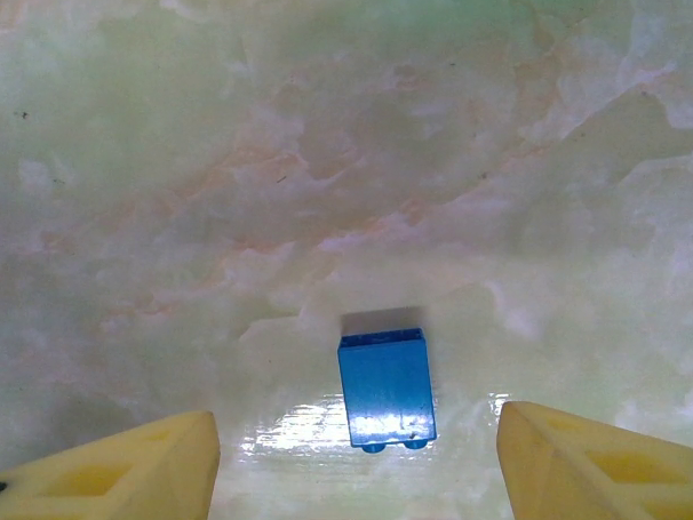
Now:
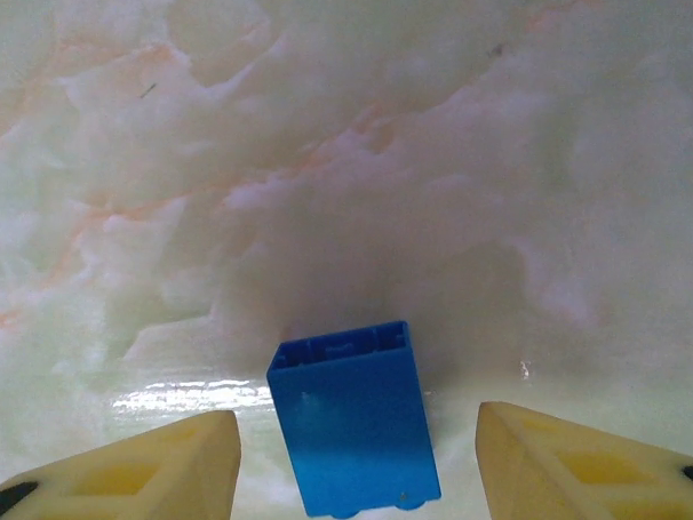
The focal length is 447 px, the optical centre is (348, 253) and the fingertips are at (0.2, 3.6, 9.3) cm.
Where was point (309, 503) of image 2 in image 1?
[354, 438]
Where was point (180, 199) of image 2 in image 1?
[291, 242]
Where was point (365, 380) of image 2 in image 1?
[396, 358]
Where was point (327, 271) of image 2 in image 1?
[375, 293]
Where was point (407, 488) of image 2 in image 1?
[416, 432]
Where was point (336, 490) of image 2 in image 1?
[372, 430]
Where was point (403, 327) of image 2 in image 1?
[419, 331]
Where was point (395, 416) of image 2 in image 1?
[412, 383]
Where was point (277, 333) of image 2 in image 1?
[339, 330]
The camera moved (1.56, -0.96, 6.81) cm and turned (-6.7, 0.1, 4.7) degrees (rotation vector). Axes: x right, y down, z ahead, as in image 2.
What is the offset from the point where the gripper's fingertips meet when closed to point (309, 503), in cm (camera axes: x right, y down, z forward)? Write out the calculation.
Same point in image 1: (354, 438)
Lens distortion: small
Corrected for the turn = (354, 438) rotated by (6.7, -0.1, -4.7) degrees = (365, 378)
Parallax in y = 378 - 503 = -125 px
Pixels from centre = 378 - 253 = 125 px
Depth = (focal length · move down - pixels from centre · move ahead) / parallax = (447 · (-0.96) - 125 · 6.81) / (-125) = (-429.12 - 851.25) / (-125) = -1280.37 / (-125) = 10.2 cm
Right of the camera = (x - centre x) · depth / focal length = (309 - 348) · 10.2 / 447 = -0.9 cm
Down from the camera = (y - centre y) · depth / focal length = (503 - 253) · 10.2 / 447 = 5.7 cm
Offset = (right, down, depth) - fingertips = (-0.9, 5.7, 10.2) - (0.2, 3.6, 9.3) = (-1.1, 2.1, 0.9) cm
If I closed now, would that point be between the fingertips? no
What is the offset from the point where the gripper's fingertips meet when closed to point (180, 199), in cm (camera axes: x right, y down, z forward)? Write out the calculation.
Same point in image 1: (291, 242)
Lens distortion: small
Corrected for the turn = (291, 242) rotated by (6.7, -0.1, -4.7) degrees = (287, 194)
Parallax in x = 287 - 180 = 107 px
Pixels from centre = 287 - 348 = -61 px
Depth = (focal length · move right - pixels from centre · move ahead) / parallax = (447 · 1.56 - (-61) · 6.81) / 107 = (697.32 - (-415.41)) / 107 = 1112.73 / 107 = 10.4 cm
Right of the camera = (x - centre x) · depth / focal length = (180 - 348) · 10.4 / 447 = -3.9 cm
Down from the camera = (y - centre y) · depth / focal length = (199 - 253) · 10.4 / 447 = -1.3 cm
Offset = (right, down, depth) - fingertips = (-3.9, -1.3, 10.4) - (0.2, 3.6, 9.3) = (-4.1, -4.9, 1.1) cm
If I closed now, would that point be between the fingertips? no
